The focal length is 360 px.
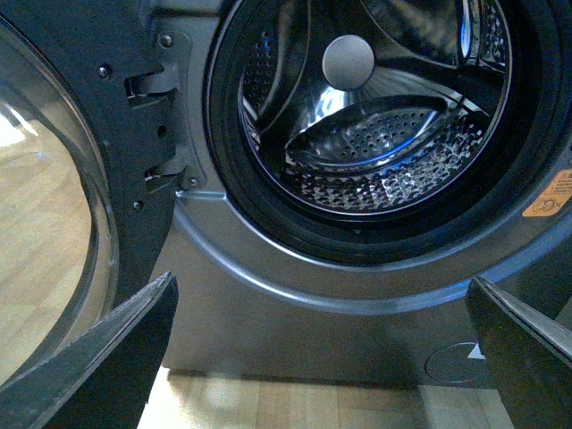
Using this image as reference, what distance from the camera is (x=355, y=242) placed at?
1.585 feet

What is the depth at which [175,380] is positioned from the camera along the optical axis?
2.085ft

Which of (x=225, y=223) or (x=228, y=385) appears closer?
(x=225, y=223)

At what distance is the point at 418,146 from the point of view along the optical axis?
26.22 inches

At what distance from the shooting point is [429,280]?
485 mm

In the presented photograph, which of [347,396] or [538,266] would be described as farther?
[347,396]

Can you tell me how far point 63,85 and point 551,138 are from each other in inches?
17.62

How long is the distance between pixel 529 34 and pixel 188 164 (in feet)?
1.20

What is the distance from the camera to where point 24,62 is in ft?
0.68

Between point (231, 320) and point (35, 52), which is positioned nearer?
point (35, 52)

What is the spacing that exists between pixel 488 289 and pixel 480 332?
12 mm

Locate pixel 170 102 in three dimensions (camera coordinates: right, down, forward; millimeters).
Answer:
(-115, -117, 354)

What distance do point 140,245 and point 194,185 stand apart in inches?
3.73

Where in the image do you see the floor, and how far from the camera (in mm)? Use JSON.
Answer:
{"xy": [286, 403], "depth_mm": 607}

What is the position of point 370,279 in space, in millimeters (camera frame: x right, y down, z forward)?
(116, 82, 489)

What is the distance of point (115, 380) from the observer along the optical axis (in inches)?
2.78

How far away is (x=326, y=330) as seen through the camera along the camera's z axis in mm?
545

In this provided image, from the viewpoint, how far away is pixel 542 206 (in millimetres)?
409
